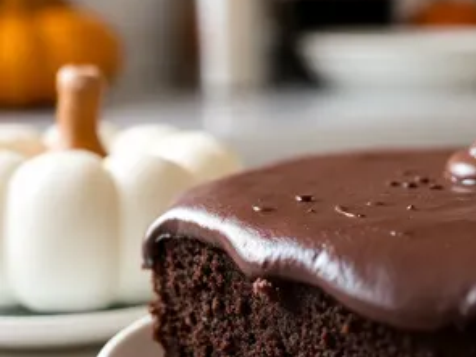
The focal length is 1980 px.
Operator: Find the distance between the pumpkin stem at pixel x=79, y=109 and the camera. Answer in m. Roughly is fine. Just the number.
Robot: 0.91
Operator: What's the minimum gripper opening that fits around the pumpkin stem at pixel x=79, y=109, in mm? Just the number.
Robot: 19
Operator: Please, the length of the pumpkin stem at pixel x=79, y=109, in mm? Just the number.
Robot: 37
